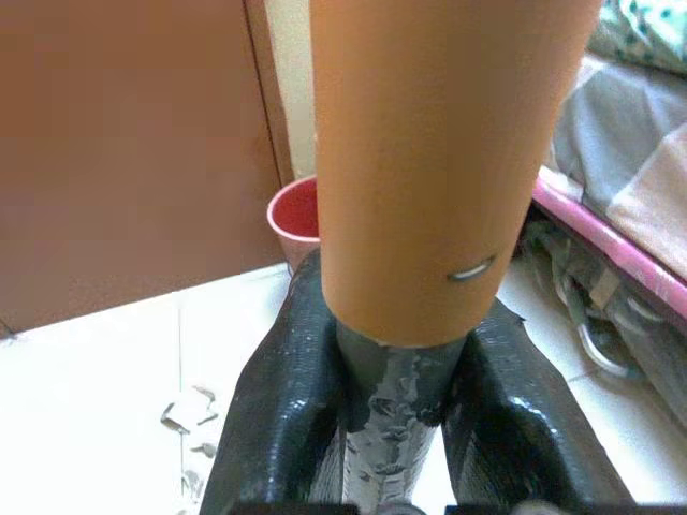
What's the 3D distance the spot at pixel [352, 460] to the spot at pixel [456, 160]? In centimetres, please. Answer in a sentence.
Taking depth into account, the spot at pixel [352, 460] and the spot at pixel [456, 160] are 6.3 centimetres apart.
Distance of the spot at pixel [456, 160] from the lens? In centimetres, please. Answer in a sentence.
Measured from the camera, the spot at pixel [456, 160] is 5.5 centimetres away.
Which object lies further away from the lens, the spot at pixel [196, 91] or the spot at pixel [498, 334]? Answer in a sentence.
Checking the spot at pixel [196, 91] against the spot at pixel [498, 334], the farther from the camera turns out to be the spot at pixel [196, 91].
